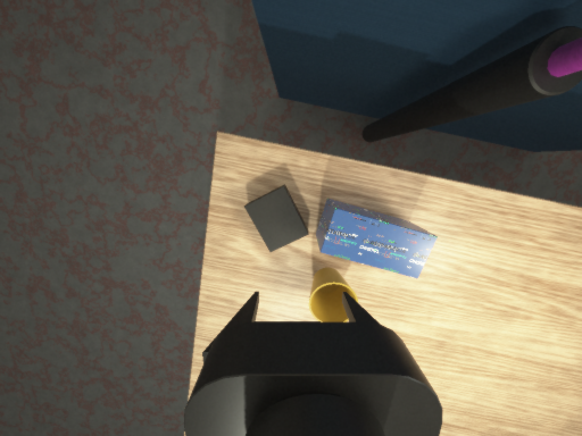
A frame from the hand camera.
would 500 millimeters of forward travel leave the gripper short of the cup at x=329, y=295 no
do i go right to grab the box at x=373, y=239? yes
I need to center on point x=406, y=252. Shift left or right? right
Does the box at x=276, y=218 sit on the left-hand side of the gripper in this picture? yes
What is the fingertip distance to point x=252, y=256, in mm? about 284 millimeters
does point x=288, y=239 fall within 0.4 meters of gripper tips yes
